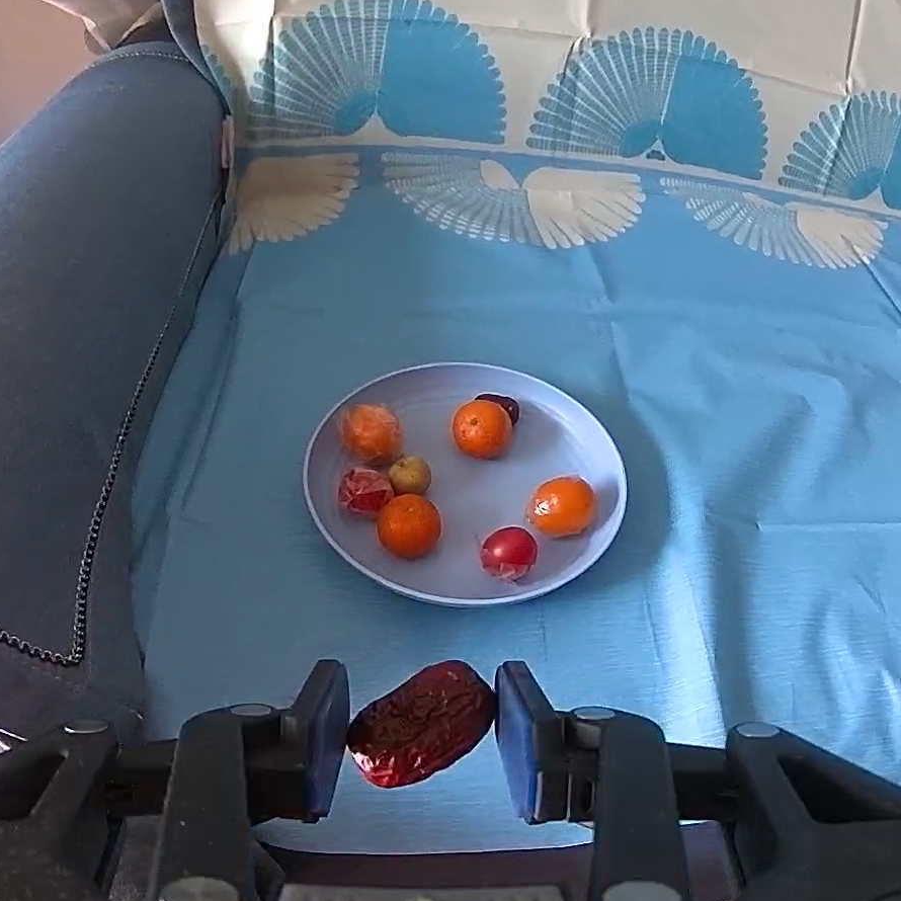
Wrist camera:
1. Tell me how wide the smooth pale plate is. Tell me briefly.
The width of the smooth pale plate is 19.9 centimeters.
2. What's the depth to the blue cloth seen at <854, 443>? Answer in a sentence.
The distance between the lens and the blue cloth seen at <854, 443> is 51.6 centimeters.
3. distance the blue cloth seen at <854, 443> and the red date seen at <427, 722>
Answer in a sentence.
The real-world distance between the blue cloth seen at <854, 443> and the red date seen at <427, 722> is approximately 50.8 centimeters.
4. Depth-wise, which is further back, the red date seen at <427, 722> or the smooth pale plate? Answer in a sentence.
Between the red date seen at <427, 722> and the smooth pale plate, the greater distance from the camera belongs to the smooth pale plate.
